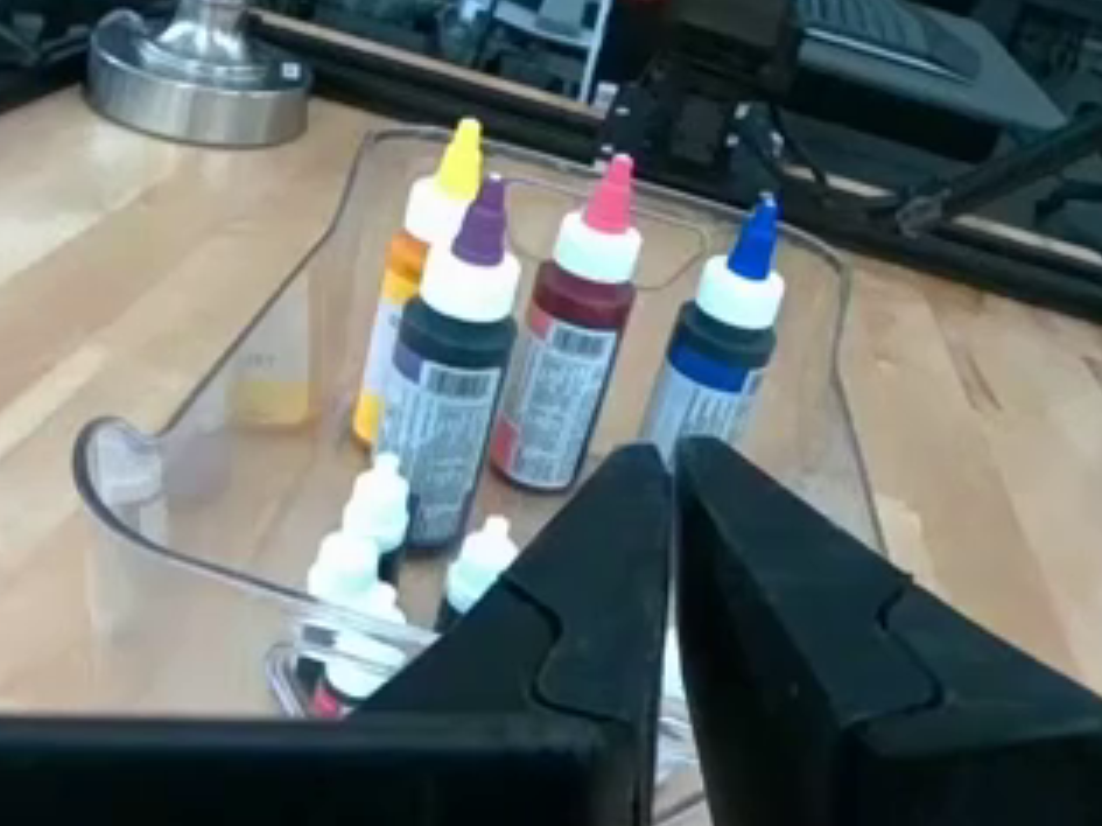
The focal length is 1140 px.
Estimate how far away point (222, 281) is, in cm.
49.5
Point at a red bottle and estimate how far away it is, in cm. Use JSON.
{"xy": [585, 295], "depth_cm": 37.6}
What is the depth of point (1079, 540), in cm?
48.0
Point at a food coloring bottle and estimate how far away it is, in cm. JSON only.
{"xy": [456, 334], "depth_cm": 33.3}
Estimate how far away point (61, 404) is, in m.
0.385
